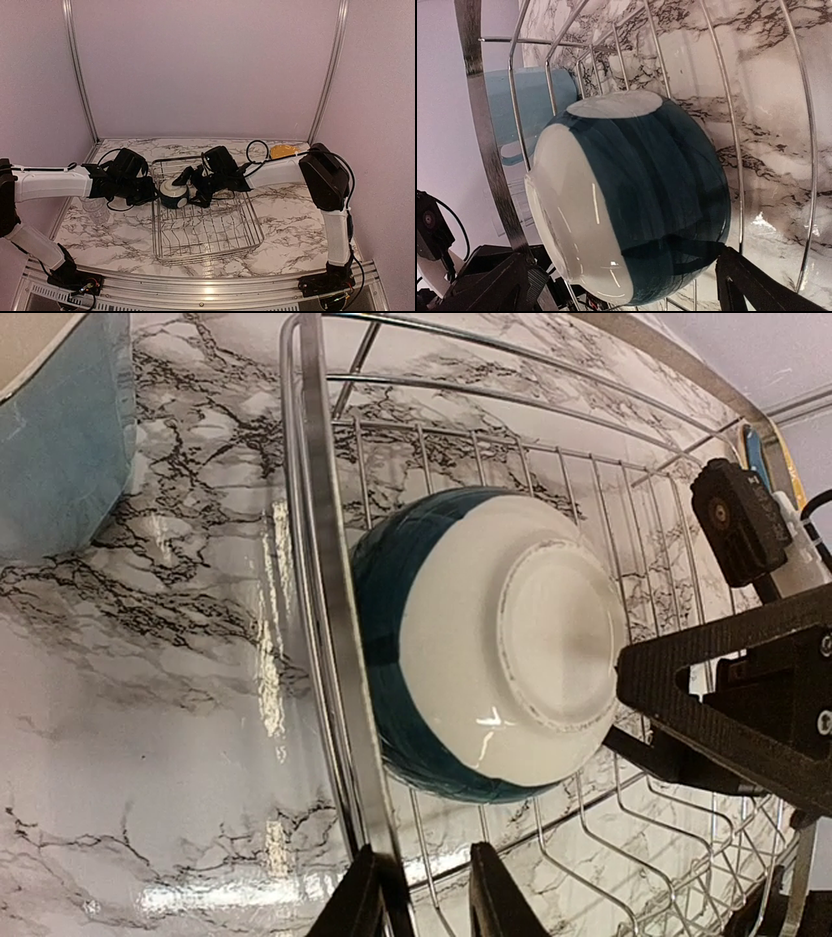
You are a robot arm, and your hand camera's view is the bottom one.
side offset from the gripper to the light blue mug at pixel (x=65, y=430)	79 millimeters left
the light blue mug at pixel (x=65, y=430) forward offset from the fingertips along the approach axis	16 millimeters
